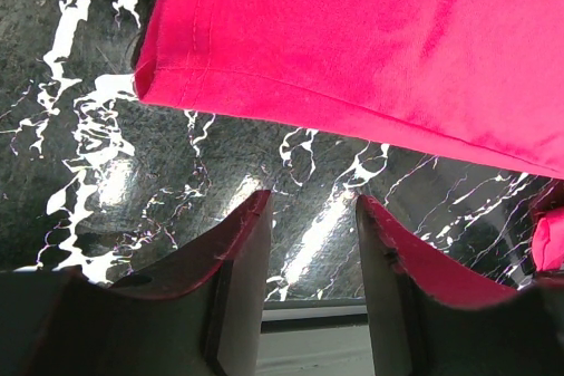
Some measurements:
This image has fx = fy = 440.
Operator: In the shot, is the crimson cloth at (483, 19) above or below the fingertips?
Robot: above
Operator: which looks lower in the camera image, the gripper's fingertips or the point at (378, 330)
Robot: the point at (378, 330)
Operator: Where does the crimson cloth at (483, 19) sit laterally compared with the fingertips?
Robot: right 8.3 centimeters
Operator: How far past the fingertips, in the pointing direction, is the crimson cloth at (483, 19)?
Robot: 10.7 centimeters
